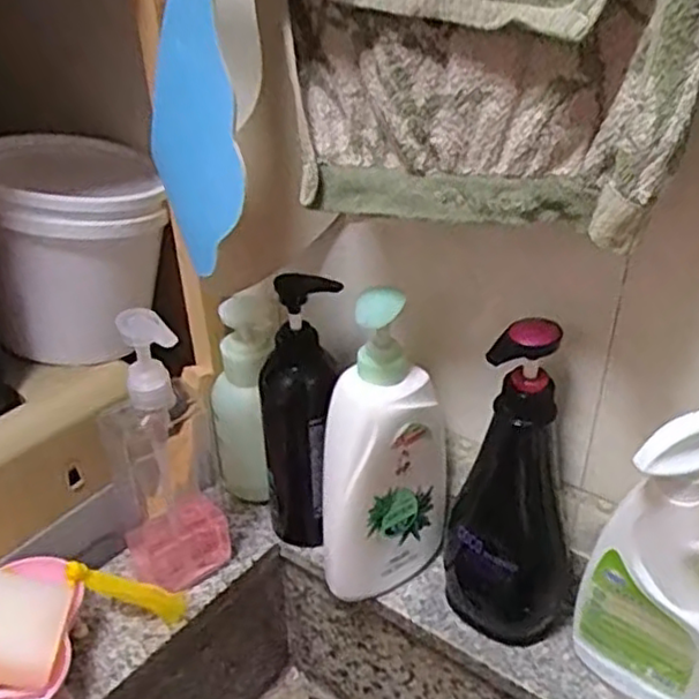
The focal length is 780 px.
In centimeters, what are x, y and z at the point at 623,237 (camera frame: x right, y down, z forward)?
(13.1, -5.4, 37.3)

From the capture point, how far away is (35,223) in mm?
639

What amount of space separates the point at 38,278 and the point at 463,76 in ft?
1.422

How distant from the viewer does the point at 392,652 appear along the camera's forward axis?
71.0cm

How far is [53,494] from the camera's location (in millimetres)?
677

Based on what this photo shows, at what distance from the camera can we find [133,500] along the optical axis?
74.0cm

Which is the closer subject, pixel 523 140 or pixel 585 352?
pixel 523 140

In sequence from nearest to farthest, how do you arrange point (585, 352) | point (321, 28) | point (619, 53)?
point (619, 53) < point (321, 28) < point (585, 352)

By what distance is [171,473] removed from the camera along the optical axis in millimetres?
792

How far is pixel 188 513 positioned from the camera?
0.705 meters

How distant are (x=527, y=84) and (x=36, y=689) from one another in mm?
535

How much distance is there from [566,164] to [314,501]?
0.389 meters

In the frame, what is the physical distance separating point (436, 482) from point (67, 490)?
31.9 centimetres

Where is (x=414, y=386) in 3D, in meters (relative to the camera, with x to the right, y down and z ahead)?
(0.049, 0.028, 0.582)

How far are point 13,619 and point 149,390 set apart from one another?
18.4cm

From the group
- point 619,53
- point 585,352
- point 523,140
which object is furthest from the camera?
point 585,352

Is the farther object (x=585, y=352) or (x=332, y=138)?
(x=585, y=352)

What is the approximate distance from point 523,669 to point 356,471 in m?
0.207

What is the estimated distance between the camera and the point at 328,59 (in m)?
0.470

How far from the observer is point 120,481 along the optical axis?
725mm

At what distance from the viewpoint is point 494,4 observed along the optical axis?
371 mm

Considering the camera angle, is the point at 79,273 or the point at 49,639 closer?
the point at 49,639

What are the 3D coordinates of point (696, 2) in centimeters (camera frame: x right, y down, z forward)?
(13.9, -13.9, 31.4)
